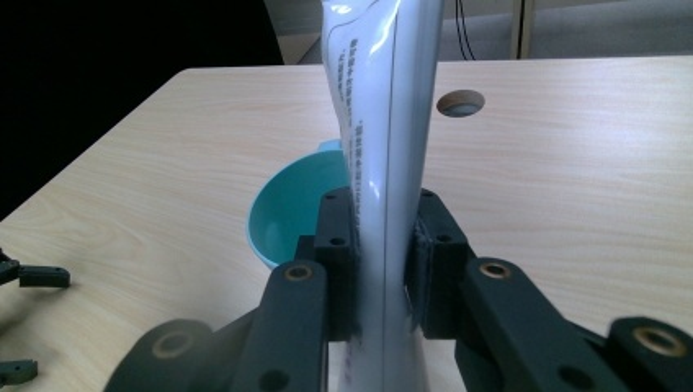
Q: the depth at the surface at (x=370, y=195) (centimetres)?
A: Depth: 8.2 cm.
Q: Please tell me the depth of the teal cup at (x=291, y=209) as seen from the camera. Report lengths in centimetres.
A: 23.7 cm, roughly.
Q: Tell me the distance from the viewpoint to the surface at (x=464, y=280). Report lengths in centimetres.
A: Estimated at 7.4 cm.
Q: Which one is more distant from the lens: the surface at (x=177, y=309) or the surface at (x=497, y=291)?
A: The surface at (x=177, y=309) lies farther out.
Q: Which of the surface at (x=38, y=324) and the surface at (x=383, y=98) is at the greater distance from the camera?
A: The surface at (x=38, y=324) is the more distant one.
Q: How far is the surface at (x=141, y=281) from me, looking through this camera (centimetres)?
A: 33.9 cm.
